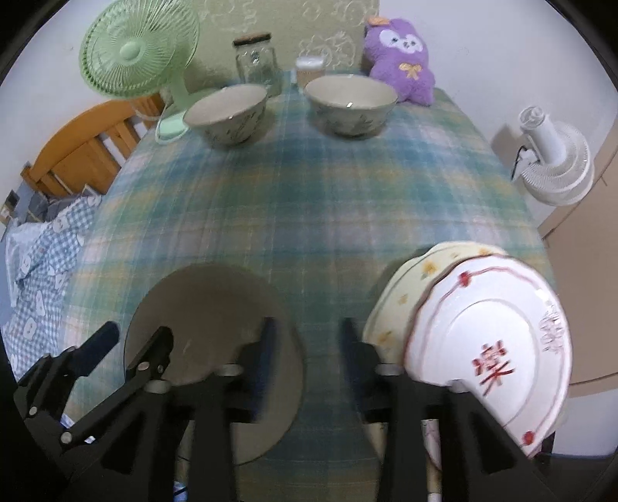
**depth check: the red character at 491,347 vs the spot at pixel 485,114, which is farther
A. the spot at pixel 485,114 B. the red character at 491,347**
A. the spot at pixel 485,114

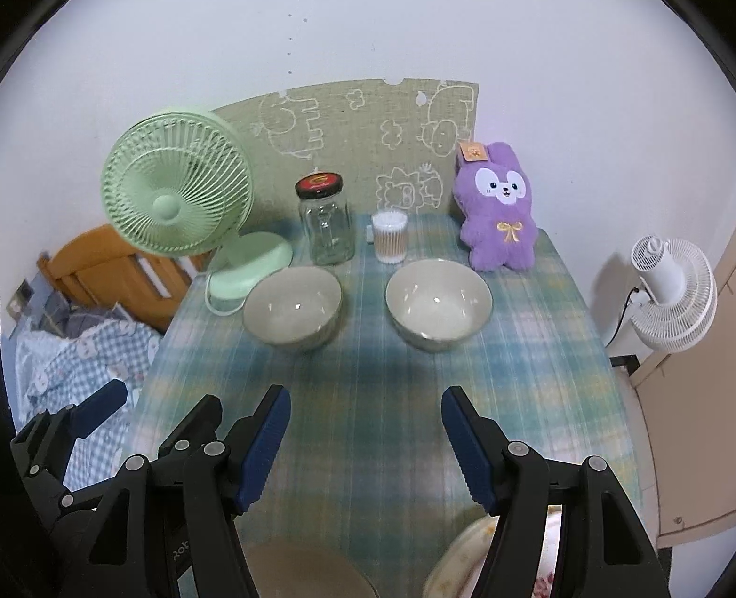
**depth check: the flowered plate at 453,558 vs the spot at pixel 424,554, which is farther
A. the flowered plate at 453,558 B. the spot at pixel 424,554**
B. the spot at pixel 424,554

